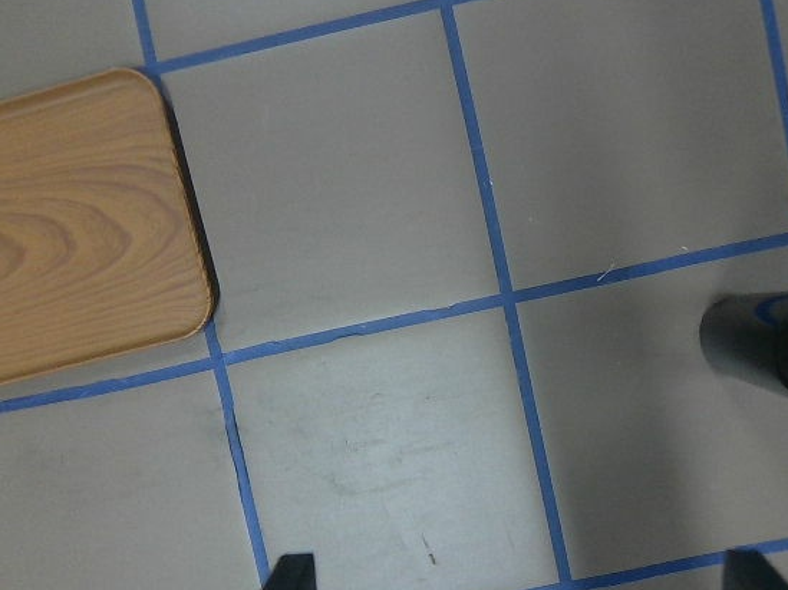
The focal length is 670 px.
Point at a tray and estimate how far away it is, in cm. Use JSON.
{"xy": [86, 226], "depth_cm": 53.8}
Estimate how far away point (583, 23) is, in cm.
51.9
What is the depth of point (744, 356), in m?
0.43
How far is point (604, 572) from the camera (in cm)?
53.7
